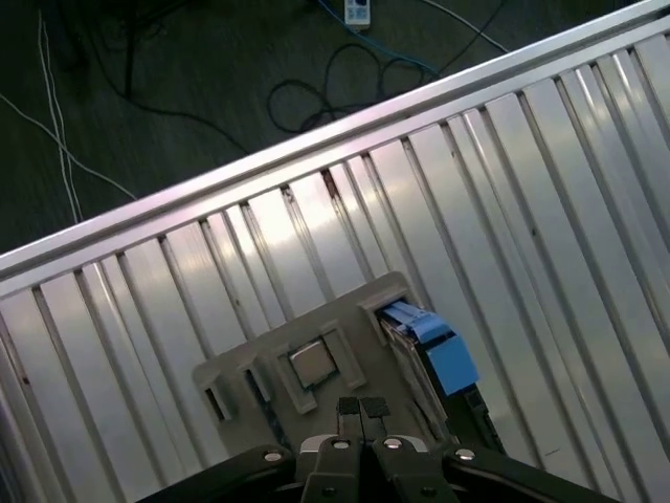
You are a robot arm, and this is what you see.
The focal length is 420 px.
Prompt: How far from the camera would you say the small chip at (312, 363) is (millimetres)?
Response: about 358 mm

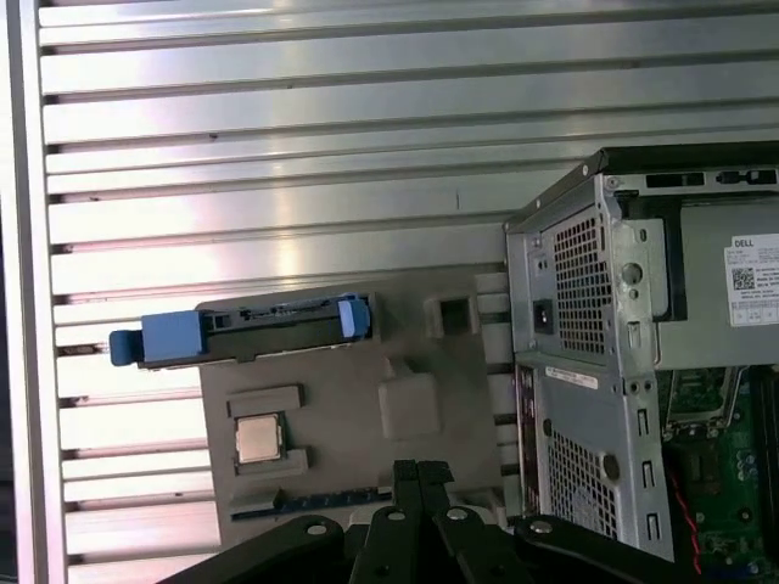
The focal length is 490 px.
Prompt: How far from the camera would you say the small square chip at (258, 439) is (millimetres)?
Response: about 356 mm

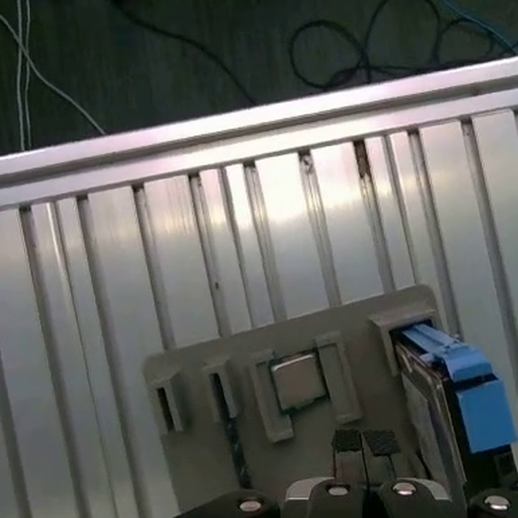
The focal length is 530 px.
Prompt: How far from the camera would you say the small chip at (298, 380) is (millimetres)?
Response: about 357 mm

